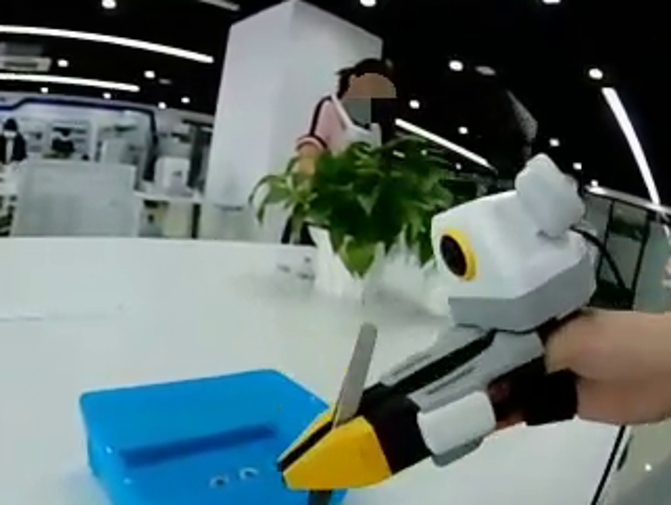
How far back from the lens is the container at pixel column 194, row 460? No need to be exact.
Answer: 279 mm
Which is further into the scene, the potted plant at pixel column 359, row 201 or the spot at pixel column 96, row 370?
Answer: The potted plant at pixel column 359, row 201
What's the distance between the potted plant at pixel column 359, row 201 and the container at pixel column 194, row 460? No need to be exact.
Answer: 566 mm
